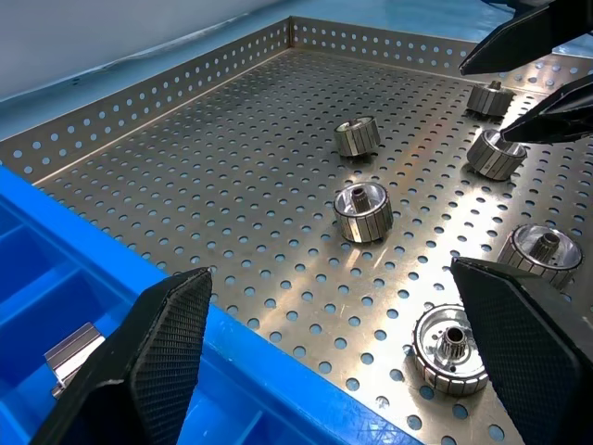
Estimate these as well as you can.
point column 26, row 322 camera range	17 centimetres
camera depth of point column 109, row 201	29 centimetres
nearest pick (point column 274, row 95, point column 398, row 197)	point column 398, row 197
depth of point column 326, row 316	20 centimetres
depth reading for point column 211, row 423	16 centimetres
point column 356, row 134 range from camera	29 centimetres
